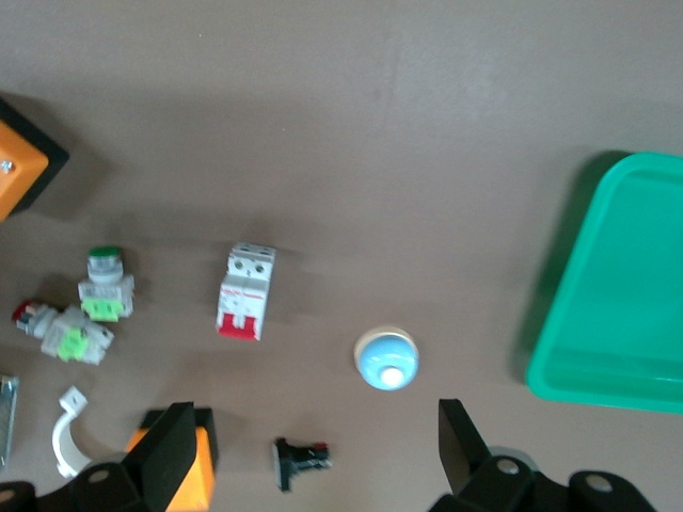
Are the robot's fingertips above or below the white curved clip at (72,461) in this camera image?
above
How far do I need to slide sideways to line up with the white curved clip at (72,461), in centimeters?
left: 28.7
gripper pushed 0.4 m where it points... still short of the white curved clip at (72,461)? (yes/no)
no
